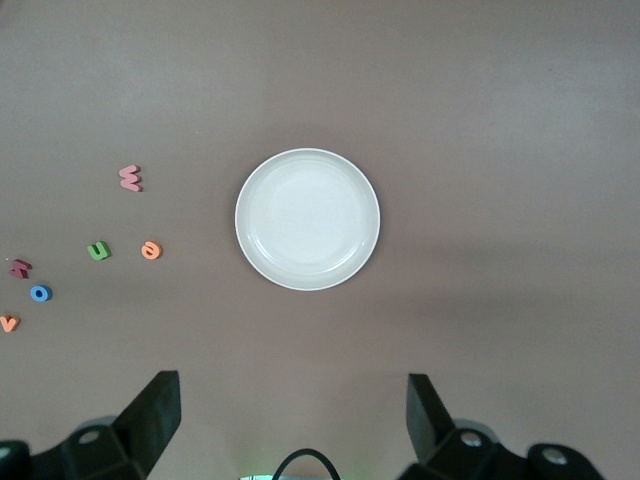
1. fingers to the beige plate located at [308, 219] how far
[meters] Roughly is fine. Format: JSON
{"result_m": 0.40}
